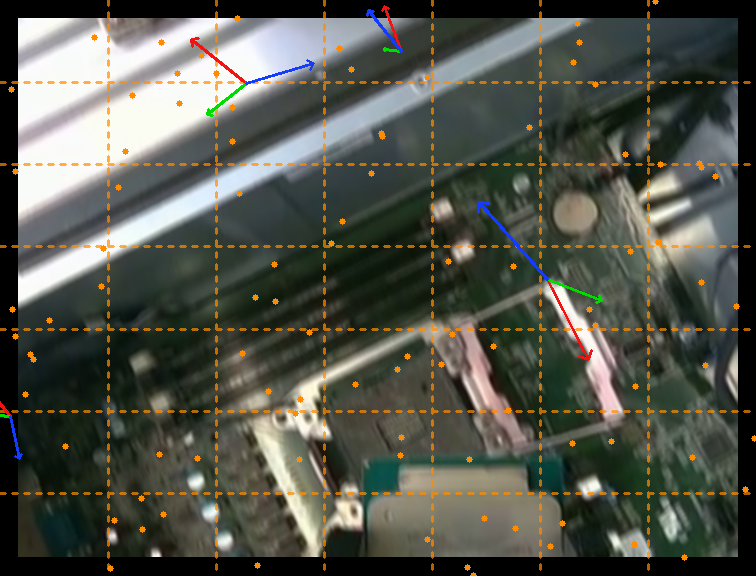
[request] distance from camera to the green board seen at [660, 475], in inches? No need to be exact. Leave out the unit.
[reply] 12
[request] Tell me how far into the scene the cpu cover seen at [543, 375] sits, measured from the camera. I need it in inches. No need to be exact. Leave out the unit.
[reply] 12
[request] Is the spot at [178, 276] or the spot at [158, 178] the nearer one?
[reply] spot at [158, 178]
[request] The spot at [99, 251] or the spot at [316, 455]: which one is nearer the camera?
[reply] spot at [99, 251]
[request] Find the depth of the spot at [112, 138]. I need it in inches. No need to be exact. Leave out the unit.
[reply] 14
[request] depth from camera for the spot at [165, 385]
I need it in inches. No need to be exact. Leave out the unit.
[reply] 13
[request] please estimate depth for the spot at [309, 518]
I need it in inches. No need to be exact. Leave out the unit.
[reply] 13
